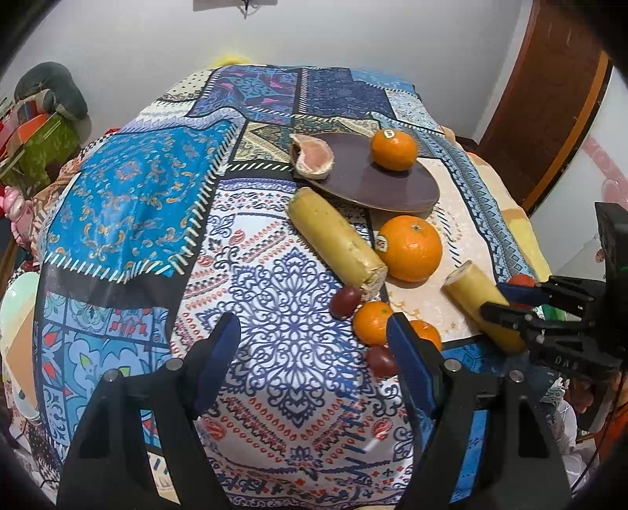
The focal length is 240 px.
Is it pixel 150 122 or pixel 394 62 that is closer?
pixel 150 122

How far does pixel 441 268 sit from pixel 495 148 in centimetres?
216.0

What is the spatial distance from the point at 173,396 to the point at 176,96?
1.693 ft

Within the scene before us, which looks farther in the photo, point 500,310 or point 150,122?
point 150,122

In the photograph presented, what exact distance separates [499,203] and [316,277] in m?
0.358

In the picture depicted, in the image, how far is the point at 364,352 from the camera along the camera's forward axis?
0.541 ft

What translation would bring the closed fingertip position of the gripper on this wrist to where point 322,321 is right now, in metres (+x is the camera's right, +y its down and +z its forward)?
(0.006, 0.017, 0.048)

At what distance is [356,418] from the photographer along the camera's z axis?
129 millimetres

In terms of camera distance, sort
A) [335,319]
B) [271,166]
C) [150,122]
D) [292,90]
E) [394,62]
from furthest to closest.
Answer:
[394,62], [292,90], [150,122], [271,166], [335,319]

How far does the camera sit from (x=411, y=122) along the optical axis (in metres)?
0.445

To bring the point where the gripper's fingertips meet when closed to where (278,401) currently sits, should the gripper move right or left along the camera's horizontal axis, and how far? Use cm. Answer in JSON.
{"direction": "left", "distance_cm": 2.3}

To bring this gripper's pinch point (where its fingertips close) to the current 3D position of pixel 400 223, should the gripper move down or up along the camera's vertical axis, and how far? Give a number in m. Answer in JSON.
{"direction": "up", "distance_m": 0.059}

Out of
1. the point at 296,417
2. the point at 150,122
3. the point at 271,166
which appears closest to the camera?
the point at 296,417

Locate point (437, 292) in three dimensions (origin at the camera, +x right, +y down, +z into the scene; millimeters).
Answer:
(116, 37, 205)

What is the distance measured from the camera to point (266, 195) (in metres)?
0.245

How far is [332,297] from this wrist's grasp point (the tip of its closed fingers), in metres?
0.052

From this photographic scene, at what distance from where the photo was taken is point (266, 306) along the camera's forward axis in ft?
0.592

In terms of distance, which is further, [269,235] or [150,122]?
[150,122]

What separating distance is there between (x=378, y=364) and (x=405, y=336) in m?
0.073

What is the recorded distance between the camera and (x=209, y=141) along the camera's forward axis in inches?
10.84

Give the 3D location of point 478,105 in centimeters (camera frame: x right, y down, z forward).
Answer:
(141.1, -127.1, 142.5)

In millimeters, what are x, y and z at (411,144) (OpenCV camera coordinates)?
(129, -144, 280)

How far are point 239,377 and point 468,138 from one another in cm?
249.2

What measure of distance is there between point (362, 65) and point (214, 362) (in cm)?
155.5

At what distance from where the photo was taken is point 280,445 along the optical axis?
0.370ft

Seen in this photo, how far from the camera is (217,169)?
0.258 metres

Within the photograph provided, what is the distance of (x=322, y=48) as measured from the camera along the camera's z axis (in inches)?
37.72
